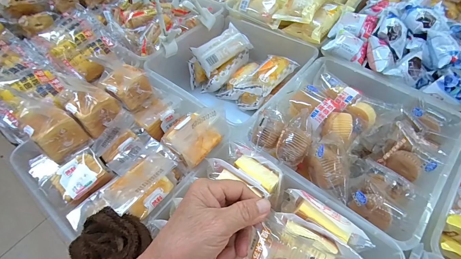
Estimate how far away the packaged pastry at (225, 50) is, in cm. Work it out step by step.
Endpoints: (199, 63), (243, 34)
Physical size ≈ 12.6 cm
Apparent size = √((243 - 199)² + (63 - 34)²) = 53 px
Focal length ≈ 250 px
Depth = focal length × physical size / apparent size = 250 × 12.6 / 53 = 59.4 cm
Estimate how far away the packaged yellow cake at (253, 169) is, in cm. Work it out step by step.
Endpoints: (230, 143), (279, 196)
Physical size ≈ 11.1 cm
Apparent size = √((279 - 230)² + (196 - 143)²) = 72 px
Depth = focal length × physical size / apparent size = 250 × 11.1 / 72 = 38.5 cm
